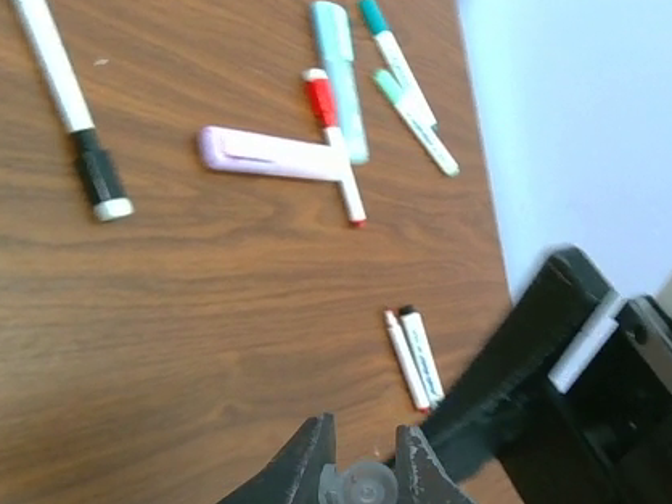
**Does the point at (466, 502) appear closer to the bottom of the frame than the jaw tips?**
yes

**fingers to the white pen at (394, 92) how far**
about 436 mm

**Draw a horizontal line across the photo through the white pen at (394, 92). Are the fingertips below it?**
yes

